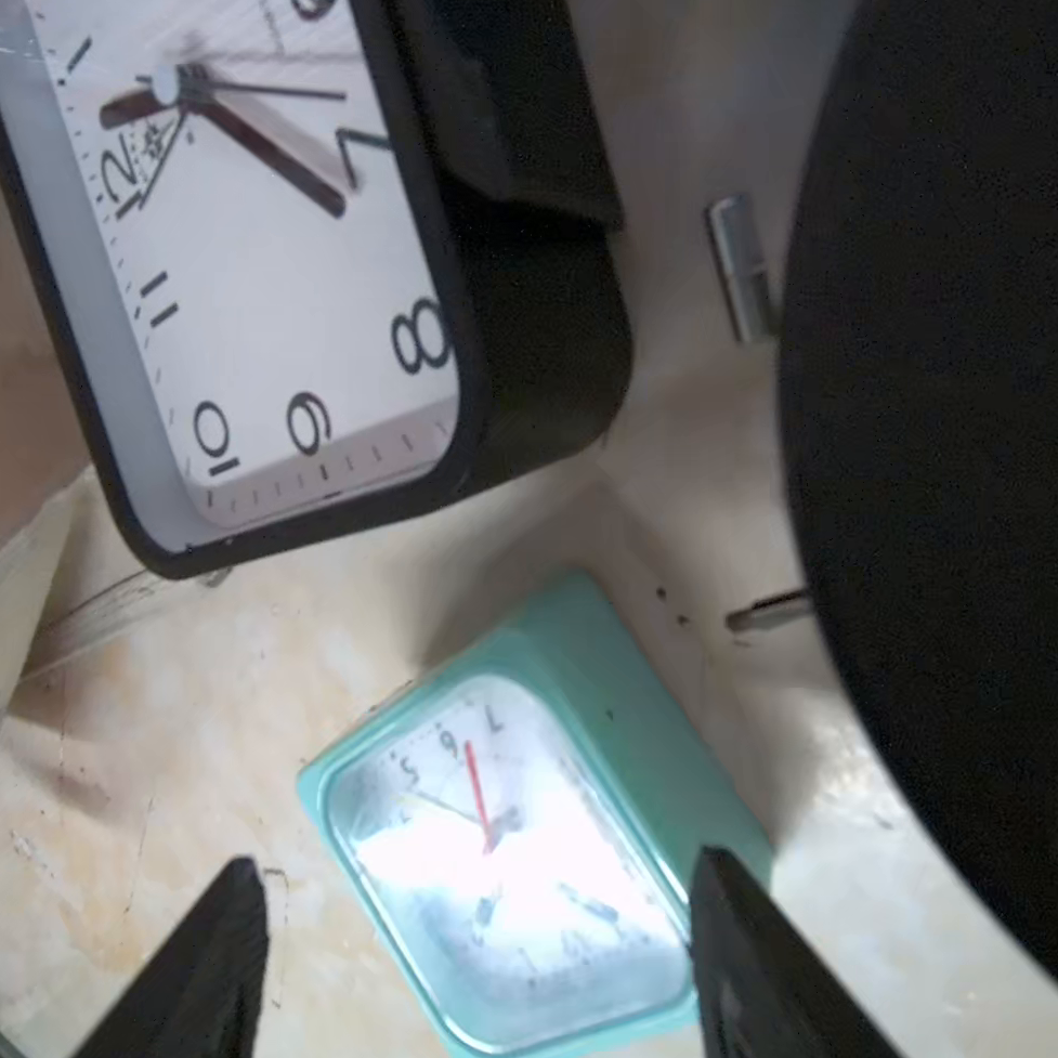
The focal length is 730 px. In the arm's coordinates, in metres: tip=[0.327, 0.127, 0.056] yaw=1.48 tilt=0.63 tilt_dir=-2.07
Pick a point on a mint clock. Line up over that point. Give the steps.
Mint clock: at (520, 845)
Spot straight below the gripper: (534, 833)
Gap right in the picture ≈ -0.002 m
Gap up in the picture ≈ -0.003 m
Picture right, in the arm's axes = (cos(yaw), sin(yaw)) = (cos(1.48), sin(1.48)) = (0.091, 0.996)
Picture up, in the arm's axes = (-sin(yaw), cos(yaw)) = (-0.996, 0.091)
Move = gap right × picture right + gap up × picture up = -0.002 × (0.091, 0.996) + (-0.003) × (-0.996, 0.091) = (0.003, -0.002) m
New position = tip + move = (0.327, 0.127) + (0.003, -0.002) = (0.330, 0.125) m
Distance to move = √(0.003² + (-0.002)²) = 0.004 m
Lined up already (within 0.02 m)? 0.004 < 0.02, so yes
